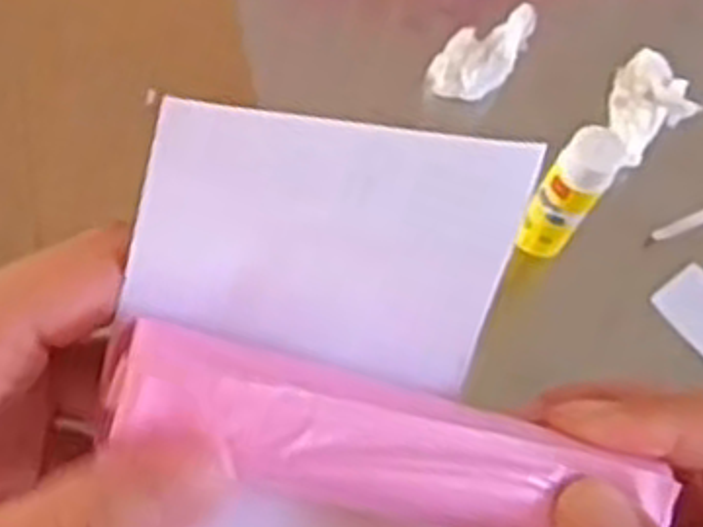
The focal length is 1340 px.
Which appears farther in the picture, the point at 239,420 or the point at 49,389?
the point at 49,389

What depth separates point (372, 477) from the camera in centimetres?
27.2

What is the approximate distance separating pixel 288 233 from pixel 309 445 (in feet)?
0.14

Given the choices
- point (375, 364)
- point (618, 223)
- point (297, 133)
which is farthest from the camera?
point (618, 223)

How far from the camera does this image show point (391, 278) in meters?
0.28

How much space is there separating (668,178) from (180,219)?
62.9cm

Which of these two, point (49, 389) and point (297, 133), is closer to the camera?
point (297, 133)

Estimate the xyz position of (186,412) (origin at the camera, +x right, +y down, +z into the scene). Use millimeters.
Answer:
(-32, 29, 256)

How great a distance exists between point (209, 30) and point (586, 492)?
57.9cm

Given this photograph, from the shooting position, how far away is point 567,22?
0.97 m

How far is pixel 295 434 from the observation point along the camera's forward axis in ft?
0.87

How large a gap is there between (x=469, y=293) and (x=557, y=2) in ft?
2.44

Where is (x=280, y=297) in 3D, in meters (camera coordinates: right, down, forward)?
(-0.015, 0.007, 0.276)

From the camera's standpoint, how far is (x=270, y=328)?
0.28 meters

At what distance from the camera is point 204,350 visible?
10.39 inches

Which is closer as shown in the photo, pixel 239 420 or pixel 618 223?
pixel 239 420

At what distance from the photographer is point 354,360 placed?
0.940ft

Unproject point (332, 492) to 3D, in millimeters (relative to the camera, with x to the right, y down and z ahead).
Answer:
(-4, 46, 271)

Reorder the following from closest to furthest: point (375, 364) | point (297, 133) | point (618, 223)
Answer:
1. point (297, 133)
2. point (375, 364)
3. point (618, 223)

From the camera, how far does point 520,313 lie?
0.83m

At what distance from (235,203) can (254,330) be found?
0.03 meters

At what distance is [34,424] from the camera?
289 millimetres
